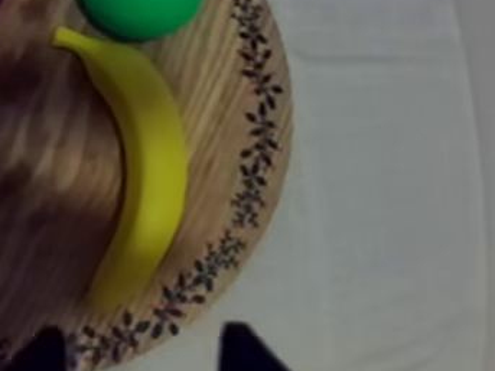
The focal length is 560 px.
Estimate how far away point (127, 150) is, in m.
0.287
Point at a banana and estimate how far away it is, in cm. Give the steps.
Pixel: (124, 75)
Edge pixels: (113, 44), (145, 288)
Apparent size = sqrt((145 - 113)**2 + (288 - 44)**2) = 246 px
True size ~ 12.5 cm
Distance = focal length * true size / apparent size = 560 * 12.5 / 246 = 28.5 cm
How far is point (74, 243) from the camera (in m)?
0.295
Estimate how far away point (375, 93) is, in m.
0.373
